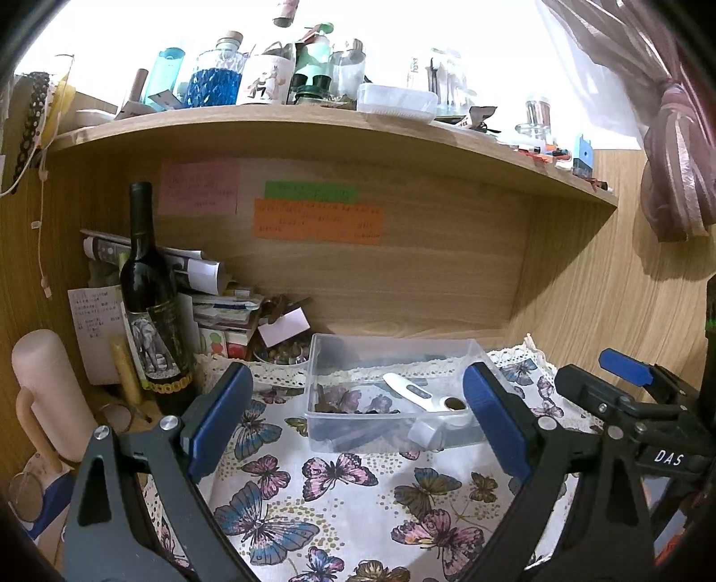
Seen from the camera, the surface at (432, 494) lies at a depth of 221 mm.
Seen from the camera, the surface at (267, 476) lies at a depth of 223 mm.
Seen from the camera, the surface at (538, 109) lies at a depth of 343 mm.
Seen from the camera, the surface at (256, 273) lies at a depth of 426 mm.
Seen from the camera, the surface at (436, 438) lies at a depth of 276 mm.
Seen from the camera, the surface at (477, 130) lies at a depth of 217 mm.
